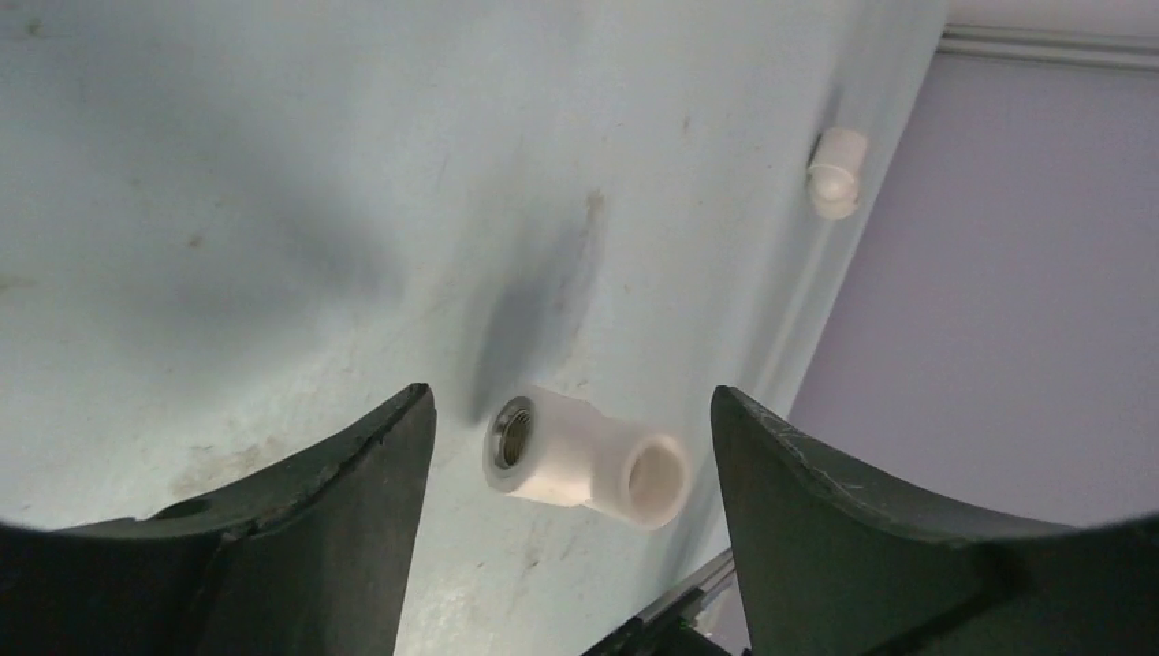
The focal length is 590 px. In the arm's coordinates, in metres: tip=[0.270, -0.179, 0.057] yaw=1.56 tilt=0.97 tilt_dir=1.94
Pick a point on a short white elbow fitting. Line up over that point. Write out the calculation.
Short white elbow fitting: pixel (569, 457)
Where the gripper would land: (433, 332)
Error right in the picture ≈ 0.011 m
Error up in the picture ≈ -0.037 m
Picture right, in the arm's axes = (cos(yaw), sin(yaw)) = (cos(1.56), sin(1.56)) = (0.011, 1.000)
Picture up, in the arm's axes = (-sin(yaw), cos(yaw)) = (-1.000, 0.011)
Move = error right × picture right + error up × picture up = 0.011 × (0.011, 1.000) + (-0.037) × (-1.000, 0.011) = (0.037, 0.011) m
Target = tip + move = (0.270, -0.179) + (0.037, 0.011) = (0.307, -0.168) m
Distance to move = √(0.037² + 0.011²) = 0.039 m
Already lined up (within 0.02 m)? 0.039 ≥ 0.02, so no
